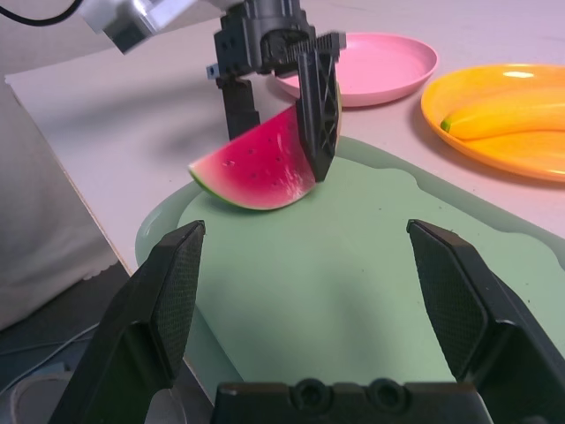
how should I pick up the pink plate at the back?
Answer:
by the rim, keep it level
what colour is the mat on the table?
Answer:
light green
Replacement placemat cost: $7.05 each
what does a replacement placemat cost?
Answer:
$7.05 each
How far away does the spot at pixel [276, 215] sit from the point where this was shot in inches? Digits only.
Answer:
10.4
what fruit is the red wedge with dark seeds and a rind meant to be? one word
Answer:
watermelon
